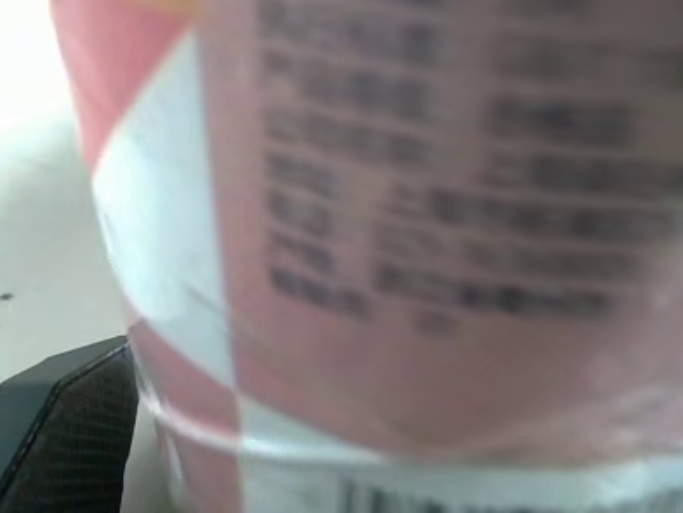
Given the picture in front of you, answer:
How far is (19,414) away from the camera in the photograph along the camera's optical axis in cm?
6.7

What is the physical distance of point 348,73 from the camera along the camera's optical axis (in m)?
0.056

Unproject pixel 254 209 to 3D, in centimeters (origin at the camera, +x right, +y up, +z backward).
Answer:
(-0.5, 0.3, -4.1)

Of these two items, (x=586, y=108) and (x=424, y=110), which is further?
(x=424, y=110)

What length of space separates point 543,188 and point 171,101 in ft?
0.073

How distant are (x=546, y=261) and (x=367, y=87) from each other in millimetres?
26

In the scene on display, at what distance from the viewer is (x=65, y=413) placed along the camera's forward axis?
0.070 m

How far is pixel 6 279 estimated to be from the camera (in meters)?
0.124

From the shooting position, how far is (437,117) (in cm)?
5.6

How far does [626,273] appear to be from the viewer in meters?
0.039

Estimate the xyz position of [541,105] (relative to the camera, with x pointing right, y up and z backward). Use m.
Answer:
(0.010, 0.008, -0.035)

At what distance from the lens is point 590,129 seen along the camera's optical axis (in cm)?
3.6

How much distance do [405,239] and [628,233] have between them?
12 millimetres

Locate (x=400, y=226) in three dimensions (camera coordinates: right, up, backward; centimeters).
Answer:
(0.3, 0.2, -4.0)

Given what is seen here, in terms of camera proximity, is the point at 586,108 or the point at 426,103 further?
the point at 426,103

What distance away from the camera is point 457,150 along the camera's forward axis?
4.7 centimetres

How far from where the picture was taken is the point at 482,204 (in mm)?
37
